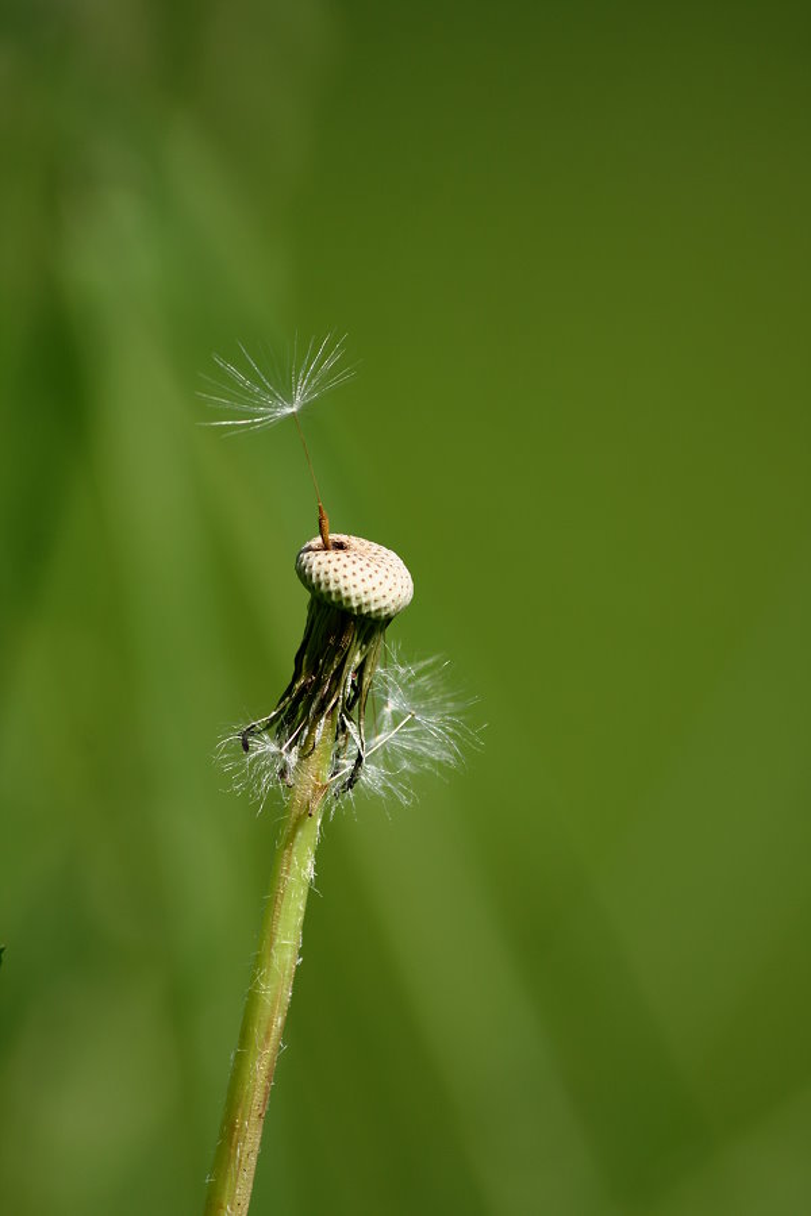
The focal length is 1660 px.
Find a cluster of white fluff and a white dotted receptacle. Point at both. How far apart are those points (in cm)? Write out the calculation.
Cluster of white fluff: at (388, 745), depth ≈ 11.3 cm
White dotted receptacle: at (356, 576), depth ≈ 9.2 cm
Difference in the image plane ≈ 1.1 cm
Depth difference = 11.3 - 9.2 = 2.1 cm
Distance = sqrt(difference in the image plane^2 + depth difference^2) = sqrt(1.1^2 + 2.1^2) = 2.4 cm
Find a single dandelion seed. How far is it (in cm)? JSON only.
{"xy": [280, 396], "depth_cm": 12.6}
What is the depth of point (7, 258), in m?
0.15
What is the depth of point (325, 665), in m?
0.10
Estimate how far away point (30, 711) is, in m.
0.16
